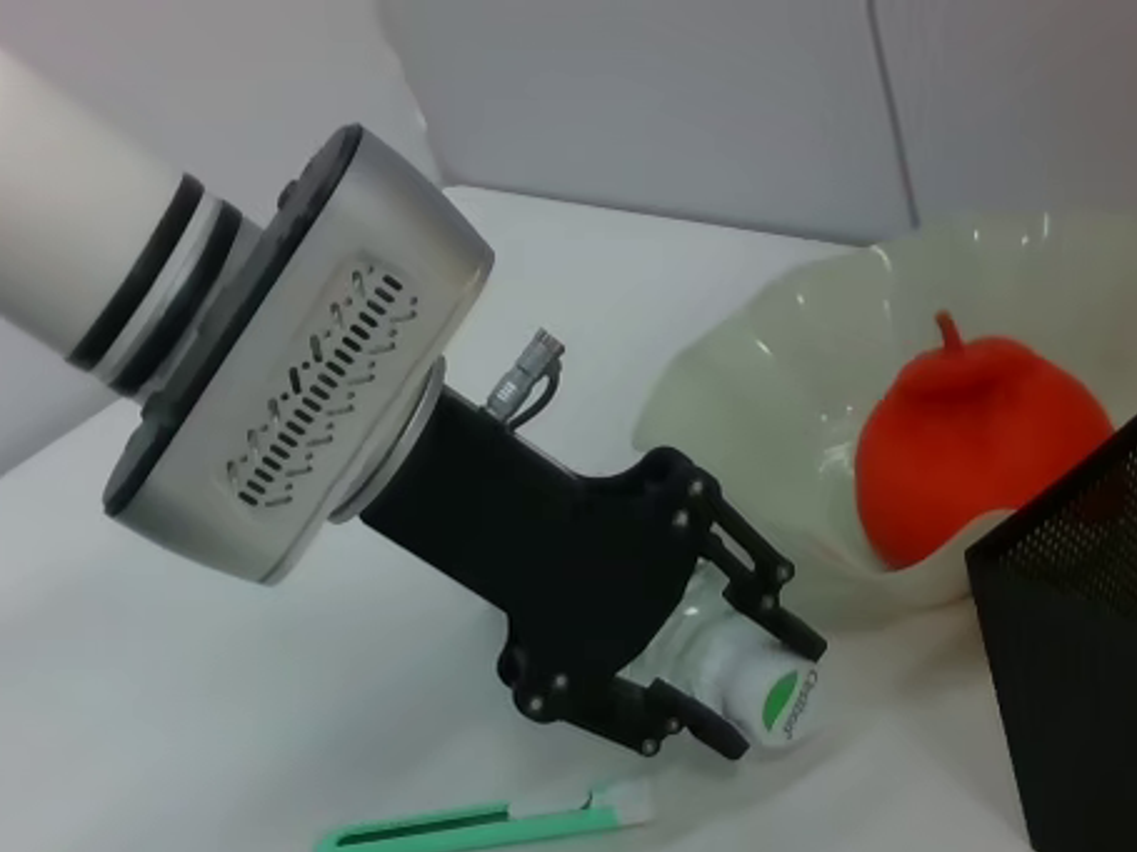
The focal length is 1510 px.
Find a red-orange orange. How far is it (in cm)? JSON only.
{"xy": [973, 448], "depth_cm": 51.0}
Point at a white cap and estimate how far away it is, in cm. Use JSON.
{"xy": [773, 705], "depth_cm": 47.0}
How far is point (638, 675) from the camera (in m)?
0.493
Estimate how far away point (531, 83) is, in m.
0.891
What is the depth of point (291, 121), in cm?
96.8
